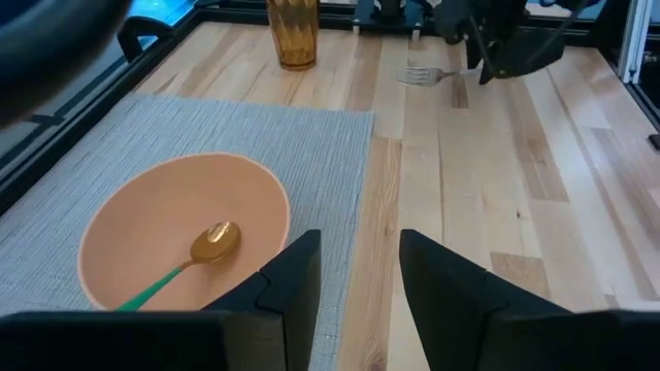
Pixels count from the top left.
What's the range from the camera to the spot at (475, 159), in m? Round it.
0.38 metres or so.
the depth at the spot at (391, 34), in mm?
It's about 593 millimetres away.
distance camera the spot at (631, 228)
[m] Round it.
It's 0.31 metres away.
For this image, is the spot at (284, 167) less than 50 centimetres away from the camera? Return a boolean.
true
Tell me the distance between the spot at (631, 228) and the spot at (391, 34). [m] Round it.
About 0.46 metres.
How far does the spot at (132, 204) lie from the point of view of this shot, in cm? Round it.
I'd say 26 centimetres.
